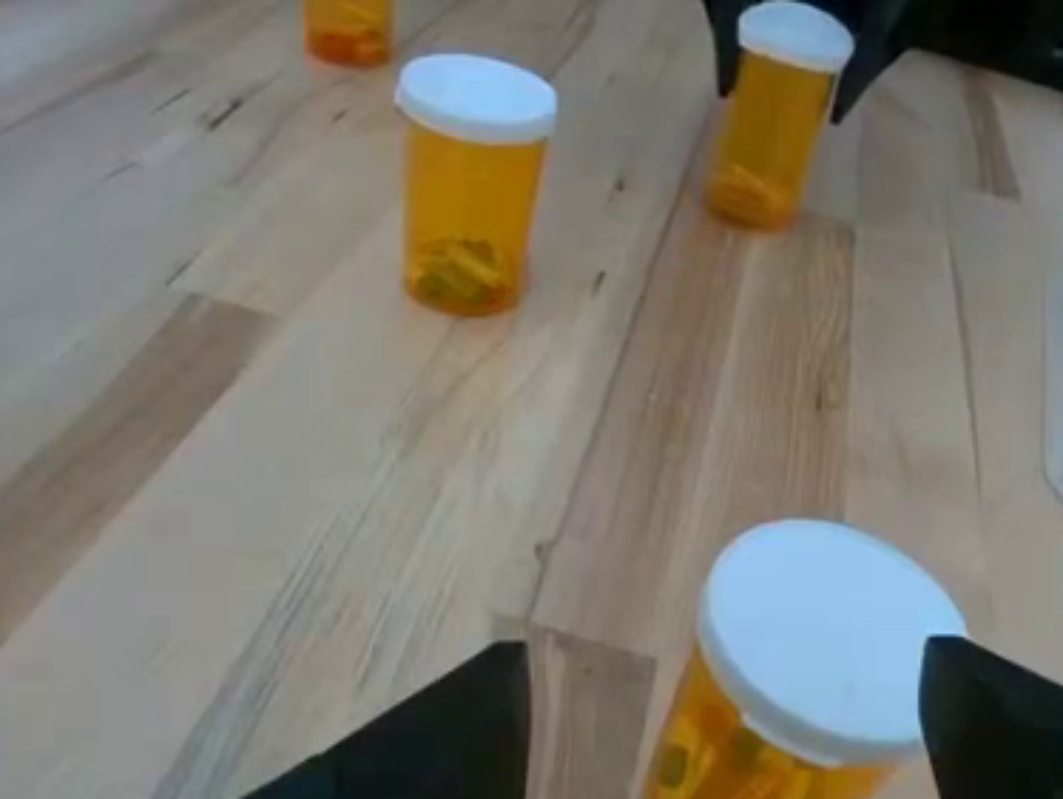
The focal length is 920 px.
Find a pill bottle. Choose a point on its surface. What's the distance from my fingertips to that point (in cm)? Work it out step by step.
Where the fingertips would meet: at (738, 682), depth ~ 11.0 cm
Pill bottle: at (794, 726), depth ~ 14.2 cm
Forward = object depth - fingertip depth = 14.2 - 11.0 = 3.2 cm
Right of the fingertips ~ 1.2 cm
Down from the fingertips ~ 1.2 cm
Distance = sqrt(forward**2 + right**2 + down**2) = sqrt(3.2**2 + 1.2**2 + 1.2**2) = 3.6 cm
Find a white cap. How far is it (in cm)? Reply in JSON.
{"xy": [825, 609], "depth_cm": 15.6}
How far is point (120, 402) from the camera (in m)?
0.245
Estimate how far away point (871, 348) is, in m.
0.344
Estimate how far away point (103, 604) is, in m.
0.203
